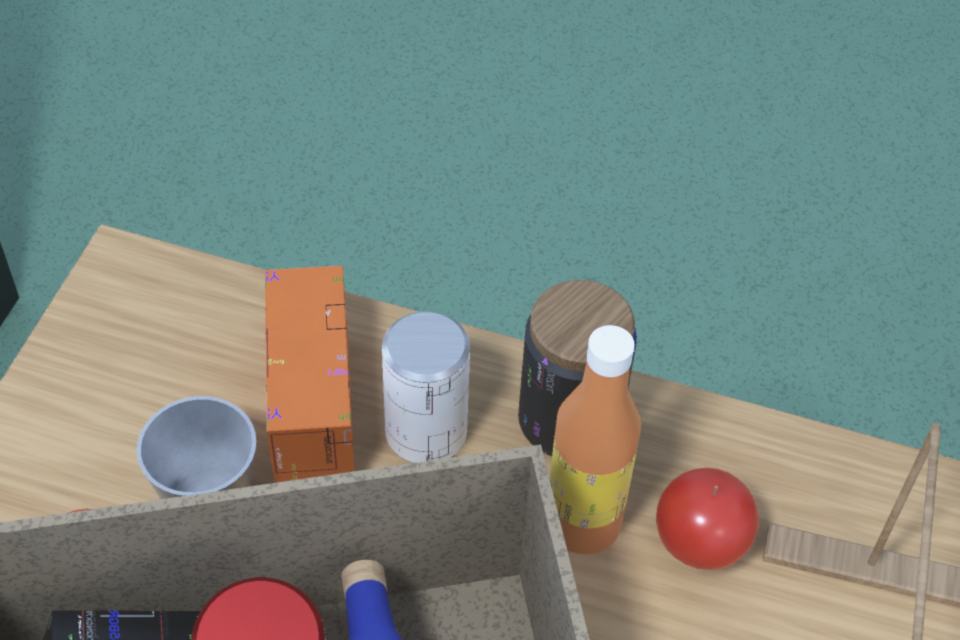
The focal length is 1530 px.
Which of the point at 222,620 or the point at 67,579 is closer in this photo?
the point at 222,620

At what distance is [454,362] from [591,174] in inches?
56.72

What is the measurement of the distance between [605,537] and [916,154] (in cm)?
161.9

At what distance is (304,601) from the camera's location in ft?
3.223

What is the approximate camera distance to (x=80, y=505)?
119.0 cm

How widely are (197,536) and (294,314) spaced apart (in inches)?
9.05

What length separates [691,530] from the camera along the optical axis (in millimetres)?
1123

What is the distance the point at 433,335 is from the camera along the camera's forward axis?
1147 millimetres

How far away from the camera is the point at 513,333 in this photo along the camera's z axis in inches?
91.59

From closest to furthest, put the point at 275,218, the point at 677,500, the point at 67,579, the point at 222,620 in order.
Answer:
1. the point at 222,620
2. the point at 67,579
3. the point at 677,500
4. the point at 275,218

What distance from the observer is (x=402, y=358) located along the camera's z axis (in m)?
1.133

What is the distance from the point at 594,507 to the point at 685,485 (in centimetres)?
7.3

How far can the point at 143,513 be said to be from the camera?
0.994m

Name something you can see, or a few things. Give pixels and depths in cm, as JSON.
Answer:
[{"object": "bottle", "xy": [596, 446], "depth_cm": 106.1}, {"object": "box", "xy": [307, 373], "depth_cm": 116.3}]

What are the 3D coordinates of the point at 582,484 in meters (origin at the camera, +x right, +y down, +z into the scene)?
(0.074, 0.118, 1.098)

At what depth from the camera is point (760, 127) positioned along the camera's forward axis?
261.0 centimetres

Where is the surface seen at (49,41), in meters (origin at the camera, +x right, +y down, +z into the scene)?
(-0.758, -0.490, 2.691)

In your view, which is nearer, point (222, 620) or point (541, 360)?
point (222, 620)
